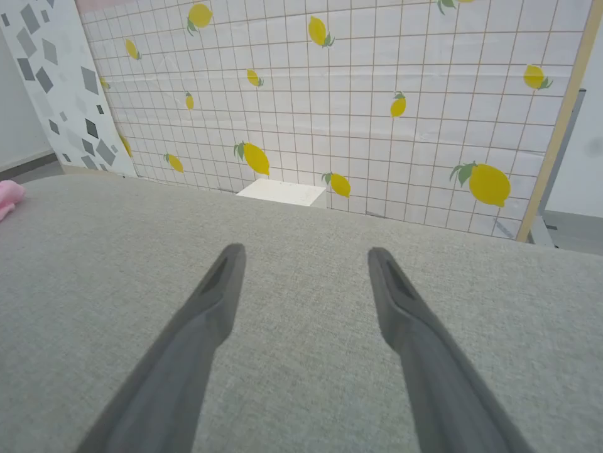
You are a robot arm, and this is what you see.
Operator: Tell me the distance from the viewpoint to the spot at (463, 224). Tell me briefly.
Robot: Around 71.9 centimetres.
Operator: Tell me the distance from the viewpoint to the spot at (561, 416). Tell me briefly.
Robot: Around 11.9 centimetres.
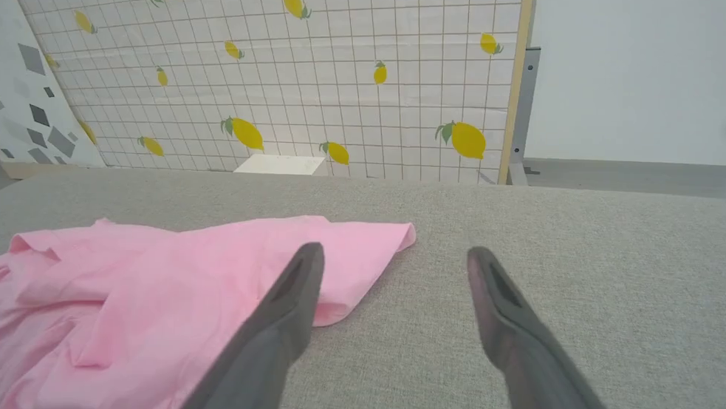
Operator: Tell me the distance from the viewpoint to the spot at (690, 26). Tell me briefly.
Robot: Around 74.3 centimetres.
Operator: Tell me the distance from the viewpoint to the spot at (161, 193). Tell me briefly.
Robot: Around 43.9 centimetres.
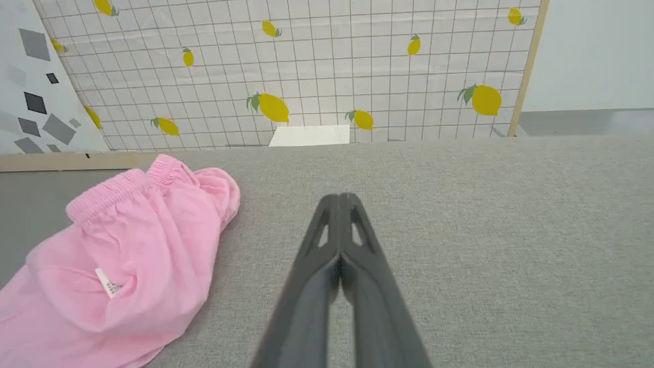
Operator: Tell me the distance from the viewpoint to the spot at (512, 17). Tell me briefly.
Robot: Around 76.2 centimetres.
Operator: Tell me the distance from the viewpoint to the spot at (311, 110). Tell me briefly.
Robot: Around 94.4 centimetres.
